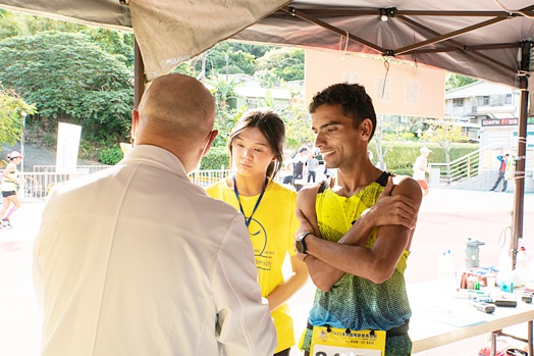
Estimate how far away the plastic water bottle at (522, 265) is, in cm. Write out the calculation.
Edge pixels: (522, 238), (519, 286)
Physical size ≈ 33.2 cm
Apparent size = √((522 - 519)² + (286 - 238)²) = 48 px
Focal length ≈ 470 px
Depth = focal length · physical size / apparent size = 470 · 33.2 / 48 = 325.1 cm
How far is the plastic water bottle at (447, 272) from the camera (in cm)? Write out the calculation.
Edge pixels: (446, 250), (446, 290)
Physical size ≈ 29.2 cm
Apparent size = 290 - 250 = 40 px
Depth = focal length · physical size / apparent size = 470 · 29.2 / 40 = 343.1 cm
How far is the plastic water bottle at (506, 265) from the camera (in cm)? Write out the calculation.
Edge pixels: (505, 249), (505, 281)
Physical size ≈ 22.1 cm
Apparent size = 281 - 249 = 32 px
Depth = focal length · physical size / apparent size = 470 · 22.1 / 32 = 324.6 cm
